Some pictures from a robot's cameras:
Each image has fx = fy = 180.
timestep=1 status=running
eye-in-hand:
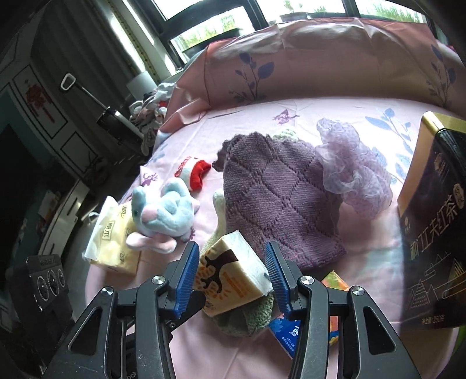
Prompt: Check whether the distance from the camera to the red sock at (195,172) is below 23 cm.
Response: No

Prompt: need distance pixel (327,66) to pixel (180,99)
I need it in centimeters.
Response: 44.6 cm

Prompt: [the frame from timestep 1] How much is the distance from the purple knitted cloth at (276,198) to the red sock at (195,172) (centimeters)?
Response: 17.9 cm

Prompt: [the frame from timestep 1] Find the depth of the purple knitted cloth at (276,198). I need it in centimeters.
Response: 14.9 cm

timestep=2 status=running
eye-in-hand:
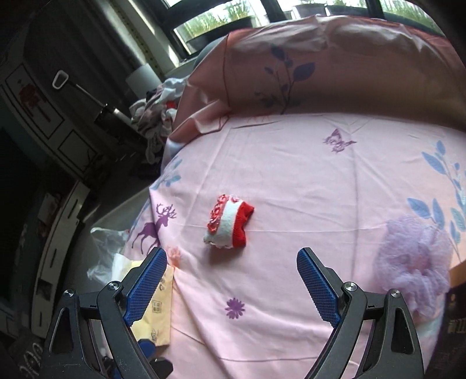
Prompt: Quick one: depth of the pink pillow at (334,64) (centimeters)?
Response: 24.6 cm

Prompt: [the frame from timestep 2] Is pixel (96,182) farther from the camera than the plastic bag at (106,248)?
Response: Yes

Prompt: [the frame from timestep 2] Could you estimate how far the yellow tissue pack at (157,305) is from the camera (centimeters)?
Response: 18.6 cm

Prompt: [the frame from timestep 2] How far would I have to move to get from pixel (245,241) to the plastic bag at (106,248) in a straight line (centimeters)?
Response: 78.5 cm

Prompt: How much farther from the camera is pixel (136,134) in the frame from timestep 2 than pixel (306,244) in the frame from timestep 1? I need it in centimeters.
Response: 89.6 cm

